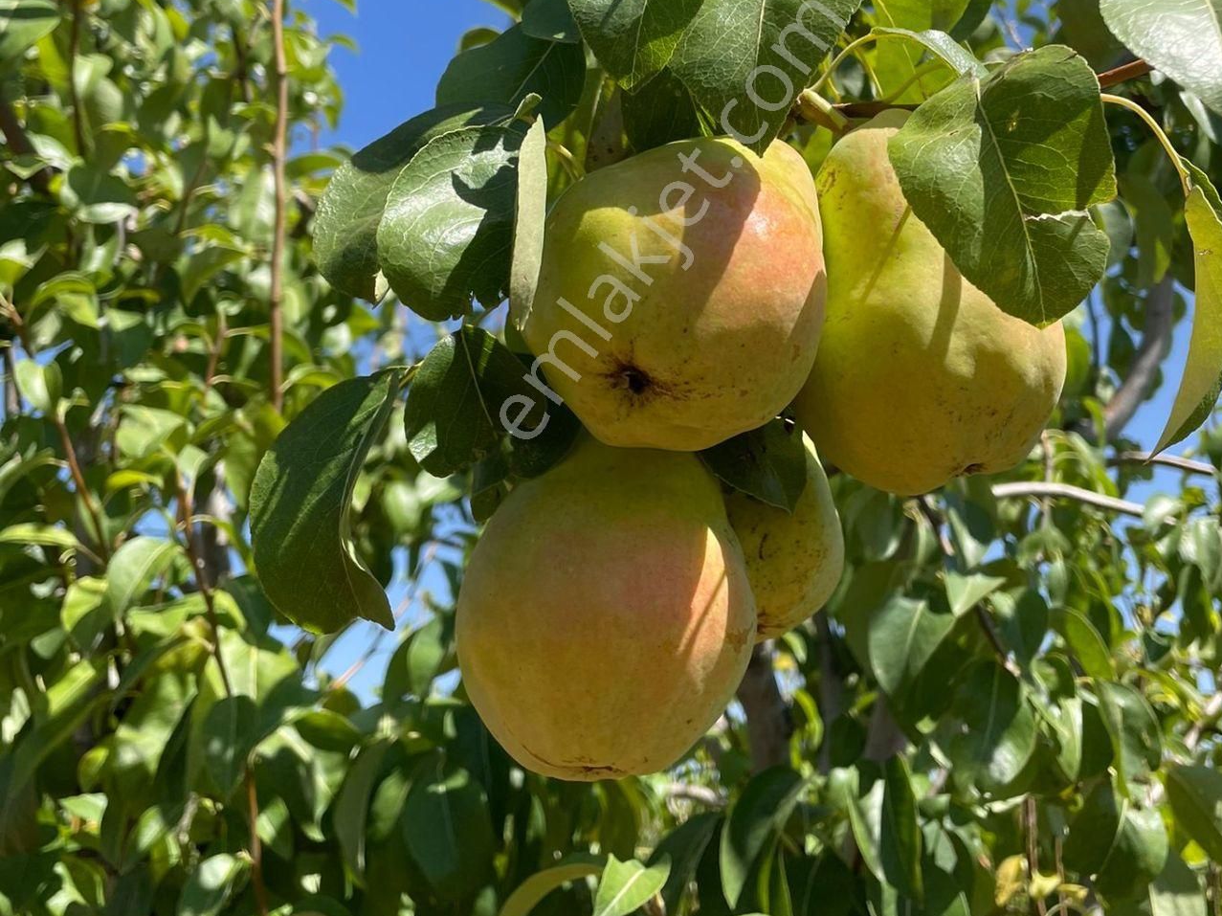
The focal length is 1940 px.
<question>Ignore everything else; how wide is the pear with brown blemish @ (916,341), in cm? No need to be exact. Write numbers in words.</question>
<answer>seven centimetres</answer>
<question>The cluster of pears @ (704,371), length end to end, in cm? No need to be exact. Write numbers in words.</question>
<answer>eighteen centimetres</answer>
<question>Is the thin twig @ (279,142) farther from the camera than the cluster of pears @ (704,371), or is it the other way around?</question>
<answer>the thin twig</answer>
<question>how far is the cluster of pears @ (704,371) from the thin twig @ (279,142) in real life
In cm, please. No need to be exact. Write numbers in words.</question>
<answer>seventy-one centimetres</answer>
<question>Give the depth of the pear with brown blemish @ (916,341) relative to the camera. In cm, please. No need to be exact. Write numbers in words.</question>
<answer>forty-seven centimetres</answer>
